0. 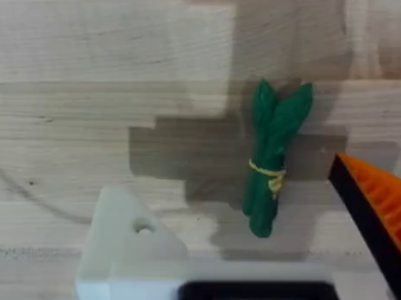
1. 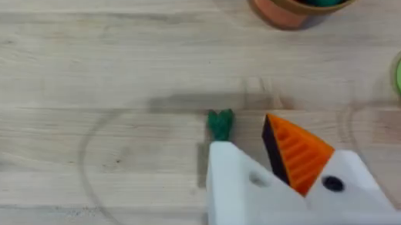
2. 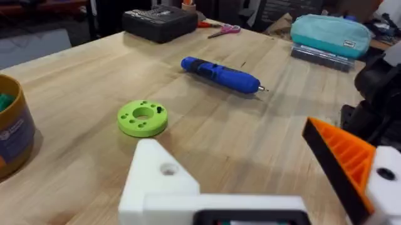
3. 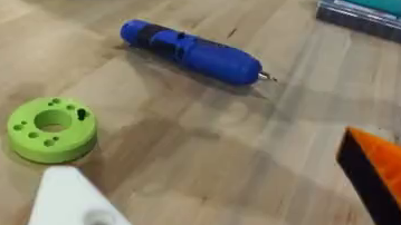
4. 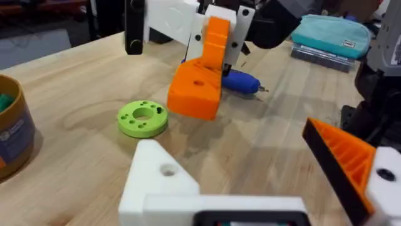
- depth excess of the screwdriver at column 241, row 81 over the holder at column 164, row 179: 393 millimeters
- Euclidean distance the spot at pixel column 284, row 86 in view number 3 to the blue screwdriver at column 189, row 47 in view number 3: 143 millimeters
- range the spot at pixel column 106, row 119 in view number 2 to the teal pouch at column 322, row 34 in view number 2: 709 millimeters
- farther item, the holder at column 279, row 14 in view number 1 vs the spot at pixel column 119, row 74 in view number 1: The spot at pixel column 119, row 74 in view number 1
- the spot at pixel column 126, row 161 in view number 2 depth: 347 millimeters
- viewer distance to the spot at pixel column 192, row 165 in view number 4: 357 millimeters
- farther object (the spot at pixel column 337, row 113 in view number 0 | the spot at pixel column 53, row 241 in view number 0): The spot at pixel column 53, row 241 in view number 0
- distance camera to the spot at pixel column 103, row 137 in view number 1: 400 millimeters
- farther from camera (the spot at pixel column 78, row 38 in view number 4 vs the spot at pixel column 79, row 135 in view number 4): The spot at pixel column 78, row 38 in view number 4
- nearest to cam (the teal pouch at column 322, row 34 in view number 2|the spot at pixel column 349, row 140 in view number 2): The spot at pixel column 349, row 140 in view number 2
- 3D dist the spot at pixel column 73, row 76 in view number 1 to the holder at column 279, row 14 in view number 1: 295 millimeters
